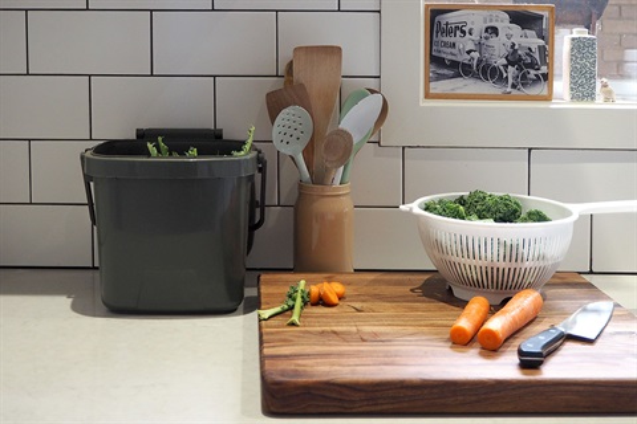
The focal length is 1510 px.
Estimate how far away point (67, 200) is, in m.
2.33
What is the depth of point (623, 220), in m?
2.33
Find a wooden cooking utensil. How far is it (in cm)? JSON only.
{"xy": [320, 94], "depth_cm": 220.2}
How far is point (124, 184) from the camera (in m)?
2.03
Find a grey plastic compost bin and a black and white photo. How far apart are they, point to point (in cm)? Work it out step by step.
Grey plastic compost bin: pixel (173, 224), depth ≈ 203.1 cm
Black and white photo: pixel (489, 52), depth ≈ 231.5 cm
Offset in the image plane ≈ 52.8 cm
Depth offset = 231.5 − 203.1 = 28.4 cm
Distance = √(offset in the image plane² + depth offset²) = √(52.8² + 28.4²) = 60.0 cm
